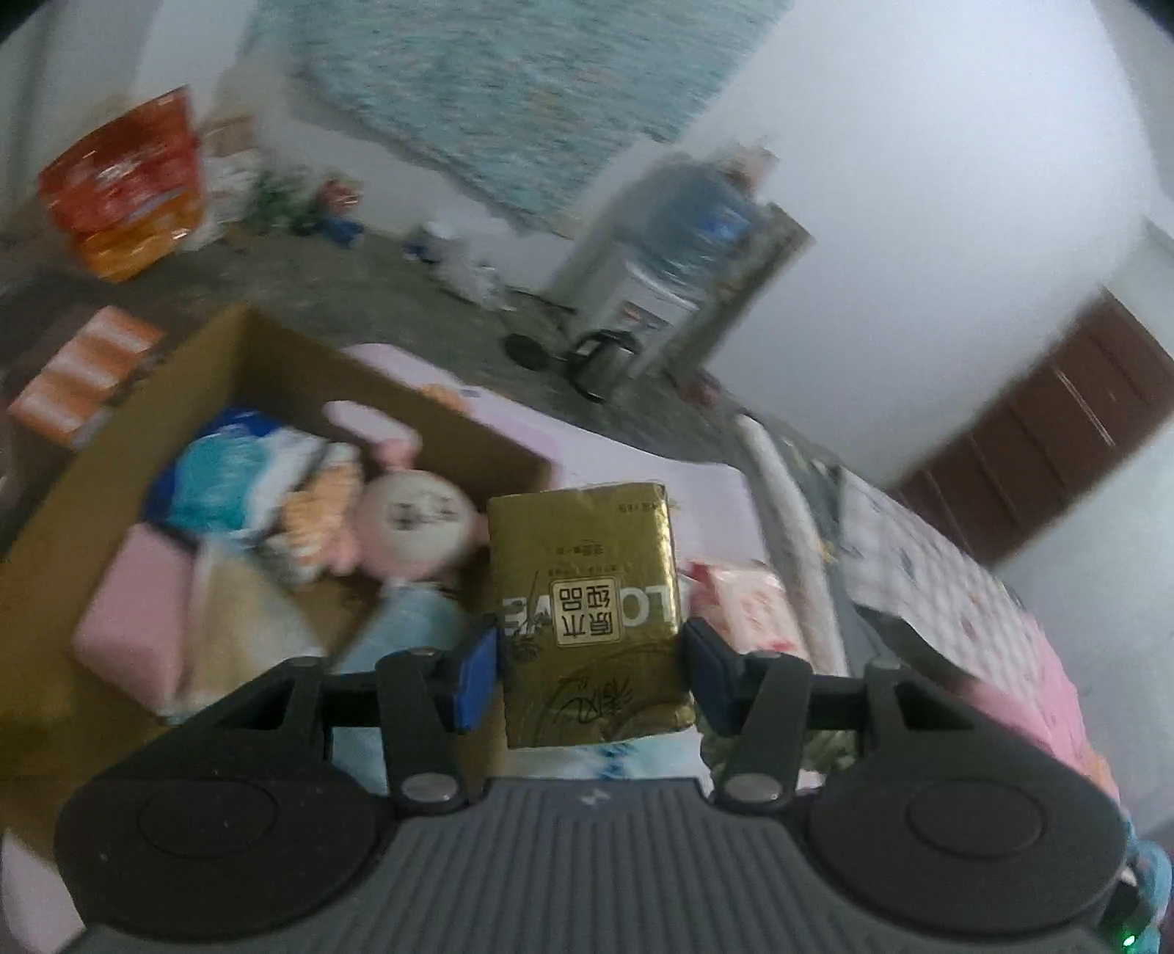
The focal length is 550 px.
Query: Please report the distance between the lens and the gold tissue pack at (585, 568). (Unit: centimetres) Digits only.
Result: 13.0
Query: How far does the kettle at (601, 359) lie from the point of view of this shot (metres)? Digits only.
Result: 1.577
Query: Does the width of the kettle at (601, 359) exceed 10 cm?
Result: yep
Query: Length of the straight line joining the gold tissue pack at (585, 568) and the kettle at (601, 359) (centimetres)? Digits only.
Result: 151.1
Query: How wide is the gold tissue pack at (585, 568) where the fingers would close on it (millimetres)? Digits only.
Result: 43
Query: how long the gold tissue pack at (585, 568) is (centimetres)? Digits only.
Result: 6.2
